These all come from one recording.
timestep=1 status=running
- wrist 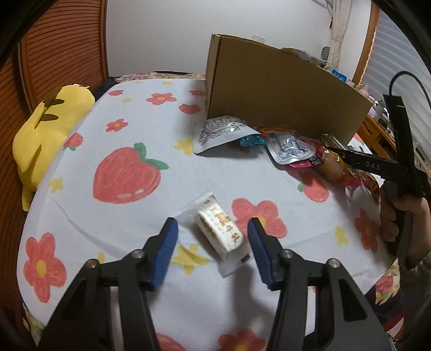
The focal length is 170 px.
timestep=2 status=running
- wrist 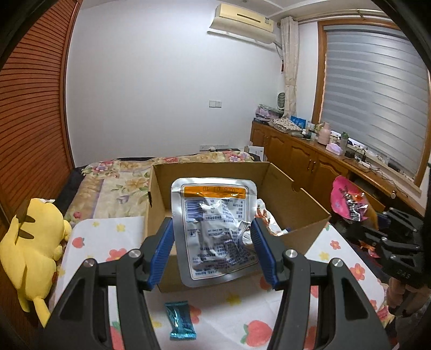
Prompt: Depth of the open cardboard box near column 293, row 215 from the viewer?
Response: 33.7 cm

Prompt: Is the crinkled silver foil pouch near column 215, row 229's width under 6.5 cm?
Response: yes

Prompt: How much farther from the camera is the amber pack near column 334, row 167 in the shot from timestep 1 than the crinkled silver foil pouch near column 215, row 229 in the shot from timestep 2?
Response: 5.8 cm

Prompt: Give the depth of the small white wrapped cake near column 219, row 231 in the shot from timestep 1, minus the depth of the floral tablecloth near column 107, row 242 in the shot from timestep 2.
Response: -16.9 cm

